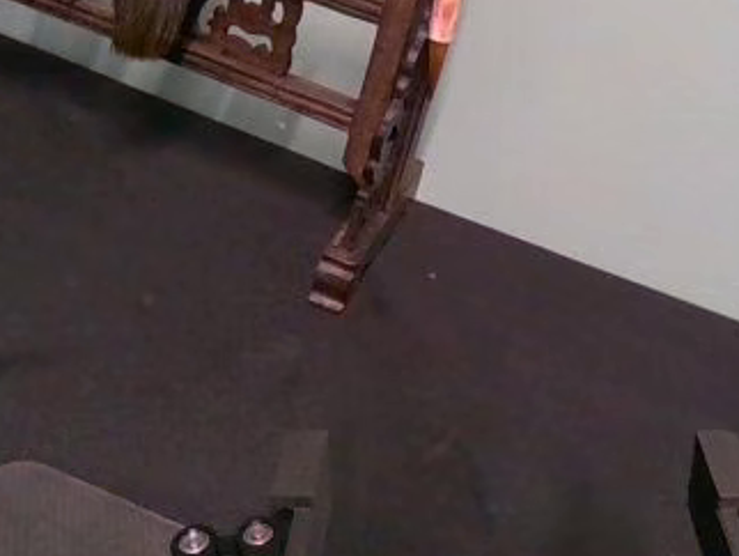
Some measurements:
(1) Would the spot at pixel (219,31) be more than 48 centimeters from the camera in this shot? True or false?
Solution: false
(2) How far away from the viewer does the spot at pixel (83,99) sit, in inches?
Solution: Estimated at 16.6 inches.
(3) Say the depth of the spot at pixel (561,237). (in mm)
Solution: About 401 millimeters.
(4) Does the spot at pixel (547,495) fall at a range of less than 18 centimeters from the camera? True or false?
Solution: false
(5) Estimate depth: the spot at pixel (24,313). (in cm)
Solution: Roughly 30.5 centimeters from the viewpoint.
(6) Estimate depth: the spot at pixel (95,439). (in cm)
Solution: I'd estimate 27.1 centimeters.
